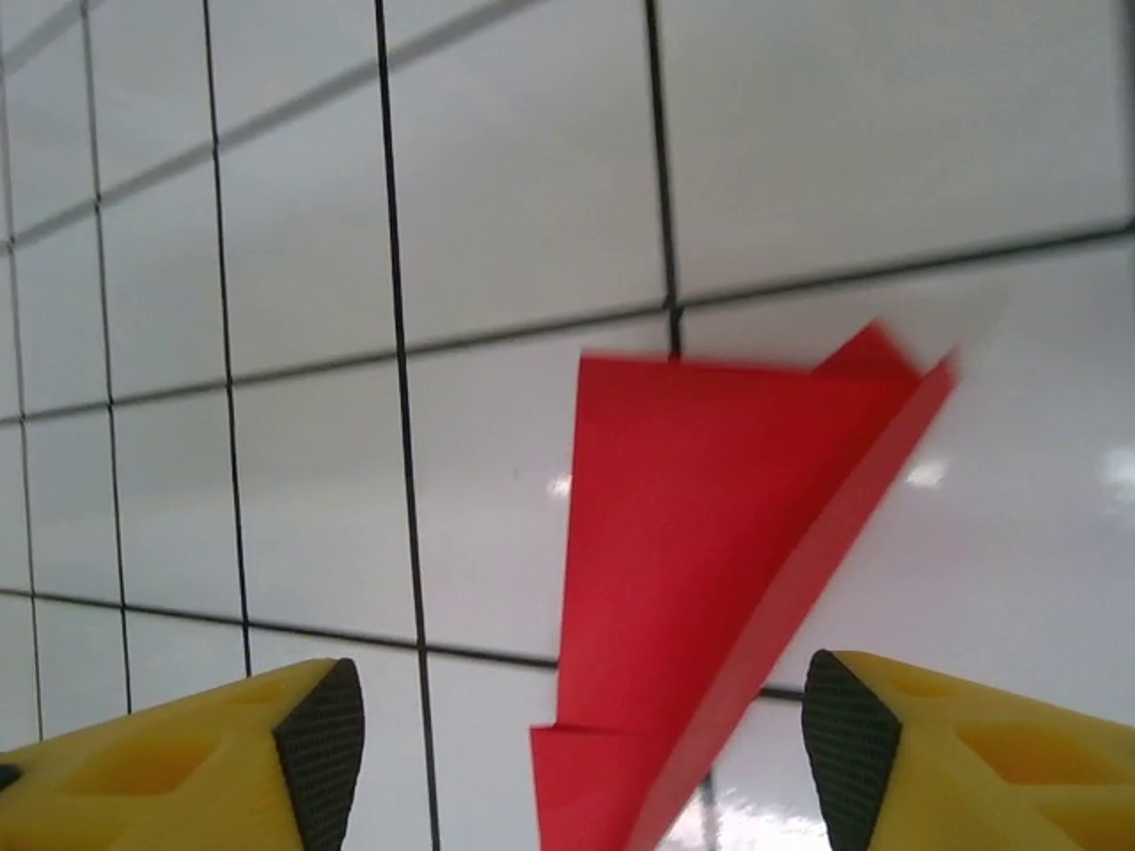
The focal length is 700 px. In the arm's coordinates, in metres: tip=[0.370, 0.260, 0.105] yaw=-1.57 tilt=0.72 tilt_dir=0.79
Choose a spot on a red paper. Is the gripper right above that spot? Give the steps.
Red paper: pixel (727, 483)
Spot straight below the gripper: (769, 582)
Offset right in the image ≈ -0.009 m
Offset up in the image ≈ 0.023 m
Image right, in the arm's axes = (cos(yaw), sin(yaw)) = (cos(-1.57), sin(-1.57)) = (0.001, -1.000)
Image up, in the arm's axes = (-sin(yaw), cos(yaw)) = (1.000, 0.001)
Move = offset right · image right + offset up · image up = -0.009 · (0.001, -1.000) + 0.023 · (1.000, 0.001) = (0.023, 0.009) m
New position = tip + move = (0.370, 0.260) + (0.023, 0.009) = (0.393, 0.269) m
Distance to move = √(0.023² + 0.009²) = 0.025 m
Lined up (within 0.02 m)? 0.025 ≥ 0.02, so no
